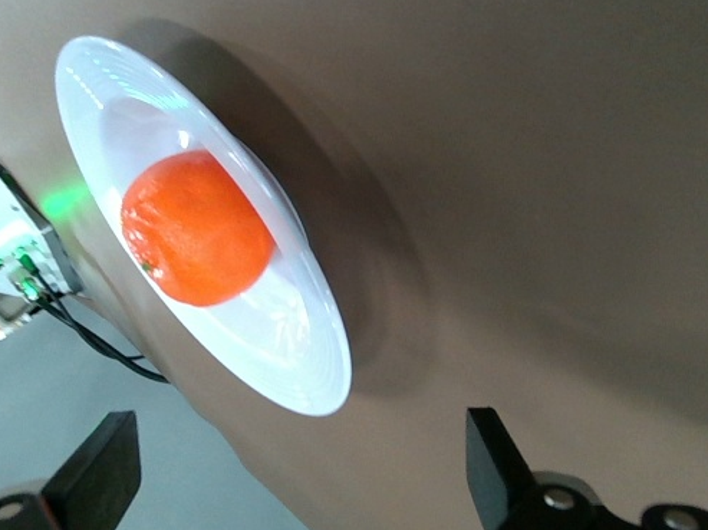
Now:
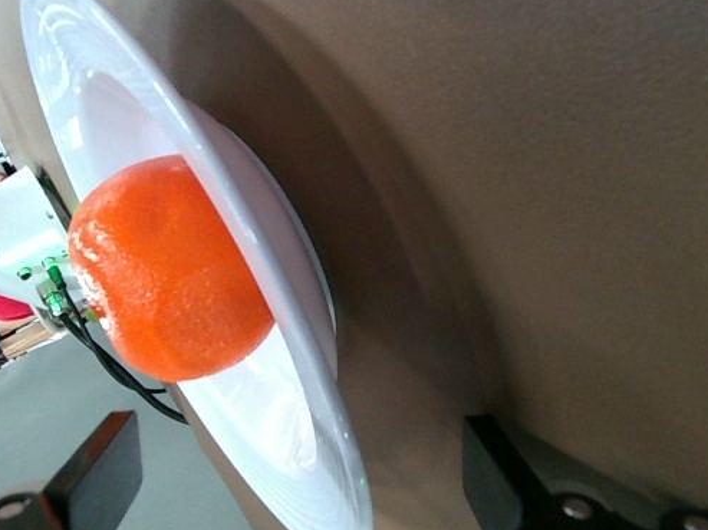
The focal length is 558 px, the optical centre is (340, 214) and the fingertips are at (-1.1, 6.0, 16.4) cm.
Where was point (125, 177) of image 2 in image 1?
[164, 168]
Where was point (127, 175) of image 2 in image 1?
[164, 167]
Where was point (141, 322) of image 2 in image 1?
[190, 265]
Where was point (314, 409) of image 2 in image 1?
[309, 304]
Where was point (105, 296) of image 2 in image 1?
[160, 251]
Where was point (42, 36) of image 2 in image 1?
[79, 78]
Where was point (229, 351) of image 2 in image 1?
[245, 279]
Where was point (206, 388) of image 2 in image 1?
[209, 324]
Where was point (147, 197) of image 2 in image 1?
[185, 182]
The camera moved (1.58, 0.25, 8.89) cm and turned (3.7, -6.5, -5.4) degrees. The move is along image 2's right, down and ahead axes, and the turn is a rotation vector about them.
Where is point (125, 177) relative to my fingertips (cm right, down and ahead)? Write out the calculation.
Match in image 1: (164, 168)
Lens distortion: small
Without the rotation = (164, 168) rotated by (-3.7, 6.5, 5.4) degrees = (235, 192)
Disparity in x = 235 − 125 = 110 px
Pixels from centre = 235 − 340 = -105 px
Depth = (focal length × move right − pixels from centre × move ahead) ÷ disparity = (558 × 1.58 − (-105) × 8.89) ÷ 110 = (881.64 − (-933.45)) ÷ 110 = 1815.09 ÷ 110 = 16.5 cm
Right of the camera = (x − centre x) × depth ÷ focal length = (125 − 340) × 16.5 ÷ 558 = -6.4 cm
Down from the camera = (y − centre y) × depth ÷ focal length = (177 − 214) × 16.5 ÷ 558 = -1.1 cm
From the fingertips = (right, down, depth) − fingertips = (-6.4, -1.1, 16.5) − (-1.1, 6.0, 16.4) = (-5.3, -7.1, 0.1) cm
Is that point where the fingertips would close? no
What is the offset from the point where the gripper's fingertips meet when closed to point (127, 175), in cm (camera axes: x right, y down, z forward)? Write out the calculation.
Match in image 1: (164, 167)
Lens distortion: small
Without the rotation = (164, 167) rotated by (-3.7, 6.5, 5.4) degrees = (235, 191)
Disparity in x = 235 − 127 = 108 px
Pixels from centre = 235 − 340 = -105 px
Depth = (focal length × move right − pixels from centre × move ahead) ÷ disparity = (558 × 1.58 − (-105) × 8.89) ÷ 108 = (881.64 − (-933.45)) ÷ 108 = 1815.09 ÷ 108 = 16.8 cm
Right of the camera = (x − centre x) × depth ÷ focal length = (127 − 340) × 16.8 ÷ 558 = -6.4 cm
Down from the camera = (y − centre y) × depth ÷ focal length = (175 − 214) × 16.8 ÷ 558 = -1.2 cm
From the fingertips = (right, down, depth) − fingertips = (-6.4, -1.2, 16.8) − (-1.1, 6.0, 16.4) = (-5.3, -7.2, 0.4) cm
Is that point where the fingertips would close? no
